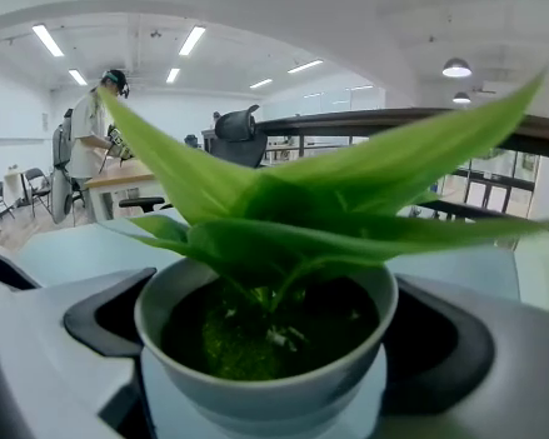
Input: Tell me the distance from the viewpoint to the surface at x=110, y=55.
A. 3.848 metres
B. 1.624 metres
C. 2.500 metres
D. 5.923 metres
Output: C.
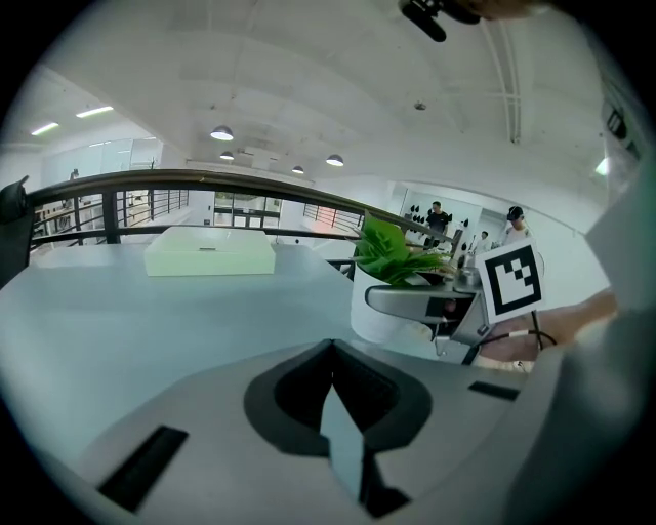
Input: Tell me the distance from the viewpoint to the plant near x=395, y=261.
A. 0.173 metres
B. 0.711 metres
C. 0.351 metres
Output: A.
